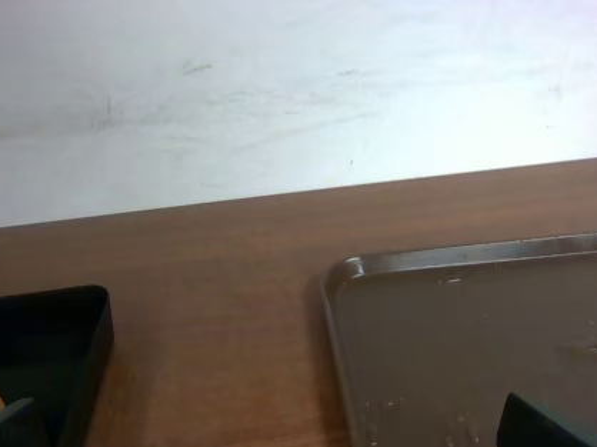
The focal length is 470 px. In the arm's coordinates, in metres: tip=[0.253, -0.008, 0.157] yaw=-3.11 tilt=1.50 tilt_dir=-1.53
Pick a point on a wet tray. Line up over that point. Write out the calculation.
Wet tray: at (577, 322)
Going straight down, the gripper lands: below the picture
Error right in the picture ≈ 0.217 m
Error up in the picture ≈ 0.216 m
Picture right, in the arm's axes = (cos(yaw), sin(yaw)) = (cos(-3.11), sin(-3.11)) = (-1.000, -0.032)
Picture up, in the arm's axes = (-sin(yaw), cos(yaw)) = (0.032, -1.000)
Move = error right × picture right + error up × picture up = 0.217 × (-1.000, -0.032) + 0.216 × (0.032, -1.000) = (-0.210, -0.223) m
Target = tip + move = (0.253, -0.008) + (-0.210, -0.223) = (0.043, -0.231) m
Distance to move = √((-0.210)² + (-0.223)²) = 0.306 m
Lined up already (within 0.02 m)? 0.306 ≥ 0.02, so no
